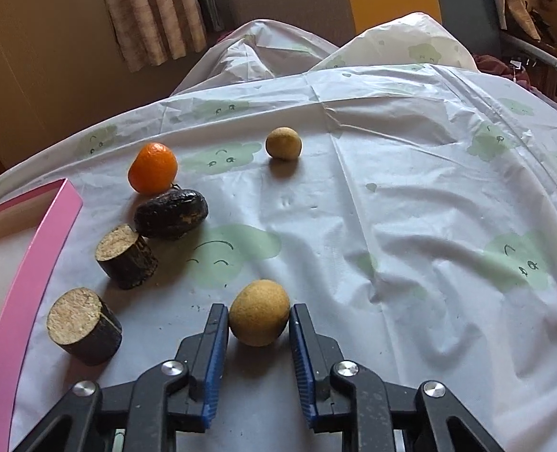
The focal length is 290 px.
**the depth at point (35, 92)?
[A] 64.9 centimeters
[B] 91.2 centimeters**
[B] 91.2 centimeters

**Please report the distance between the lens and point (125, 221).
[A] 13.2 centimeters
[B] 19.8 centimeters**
[B] 19.8 centimeters

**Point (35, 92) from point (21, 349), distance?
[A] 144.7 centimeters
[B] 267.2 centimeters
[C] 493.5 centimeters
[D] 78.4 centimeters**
[A] 144.7 centimeters

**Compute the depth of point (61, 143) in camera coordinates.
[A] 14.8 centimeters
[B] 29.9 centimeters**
[B] 29.9 centimeters

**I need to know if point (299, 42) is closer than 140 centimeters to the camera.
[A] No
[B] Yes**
[B] Yes

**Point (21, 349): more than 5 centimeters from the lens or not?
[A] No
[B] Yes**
[B] Yes

